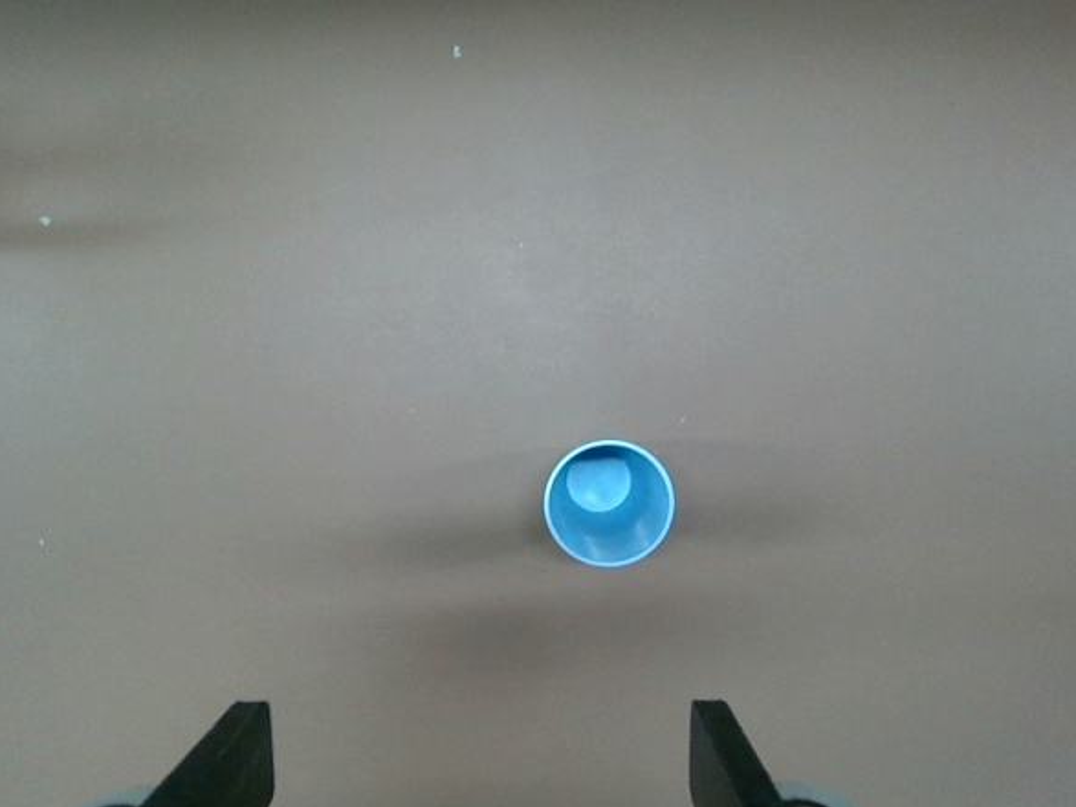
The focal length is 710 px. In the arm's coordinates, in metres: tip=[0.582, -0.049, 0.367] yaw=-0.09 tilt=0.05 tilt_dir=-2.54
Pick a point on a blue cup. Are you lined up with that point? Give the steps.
Blue cup: pixel (609, 494)
Spot straight below the gripper: (532, 473)
Offset right in the picture ≈ 0.057 m
Offset up in the picture ≈ -0.016 m
Picture right, in the arm's axes = (cos(yaw), sin(yaw)) = (cos(-0.09), sin(-0.09)) = (0.996, -0.090)
Picture up, in the arm's axes = (-sin(yaw), cos(yaw)) = (0.090, 0.996)
Move = offset right × picture right + offset up × picture up = 0.057 × (0.996, -0.090) + (-0.016) × (0.090, 0.996) = (0.055, -0.021) m
Target = tip + move = (0.582, -0.049) + (0.055, -0.021) = (0.637, -0.070) m
Distance to move = √(0.055² + (-0.021)²) = 0.059 m
Lined up (within 0.02 m)? 0.059 ≥ 0.02, so no
